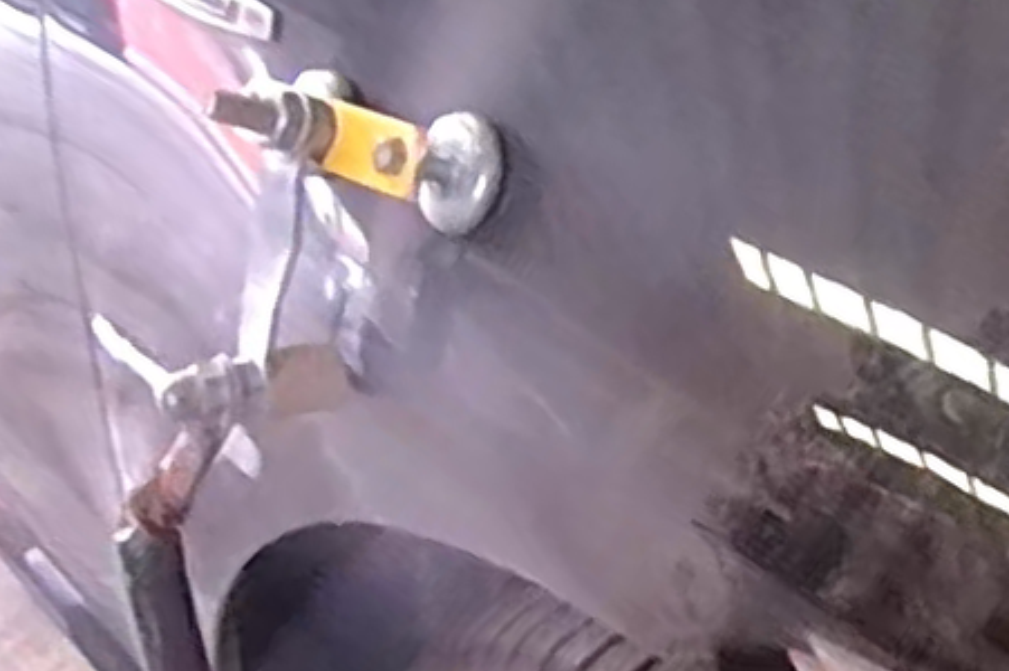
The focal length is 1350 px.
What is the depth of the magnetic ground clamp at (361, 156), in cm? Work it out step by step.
Edge pixels: (214, 94), (486, 223)
Physical span ~ 8.7 cm
Span in pixels = sqrt((486 - 214)**2 + (223 - 94)**2) = 301 px
Distance from the camera = focal length * physical span / span in pixels = 1350 * 8.7 / 301 = 39.0 cm
